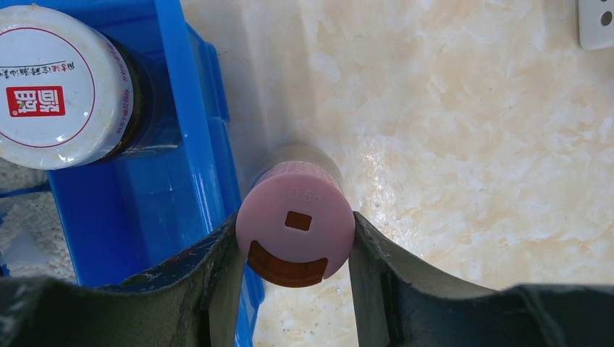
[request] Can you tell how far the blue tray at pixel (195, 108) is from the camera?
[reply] 138 millimeters
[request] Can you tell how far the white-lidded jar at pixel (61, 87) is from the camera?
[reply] 118 millimeters
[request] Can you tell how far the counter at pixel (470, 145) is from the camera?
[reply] 226 millimeters
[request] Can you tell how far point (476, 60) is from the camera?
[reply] 219 millimeters
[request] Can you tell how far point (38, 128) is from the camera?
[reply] 119 millimeters
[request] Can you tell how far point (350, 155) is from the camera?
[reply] 226 millimeters
